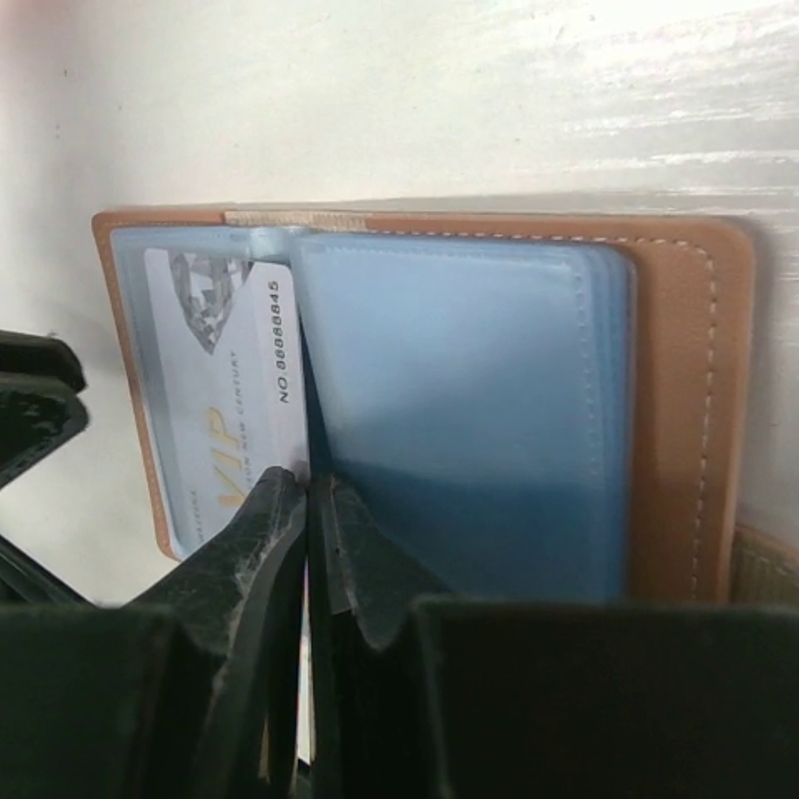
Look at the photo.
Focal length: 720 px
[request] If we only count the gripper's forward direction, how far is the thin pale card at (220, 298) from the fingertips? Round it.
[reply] 3 centimeters more.
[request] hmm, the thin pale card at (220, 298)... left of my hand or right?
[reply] My answer: left.
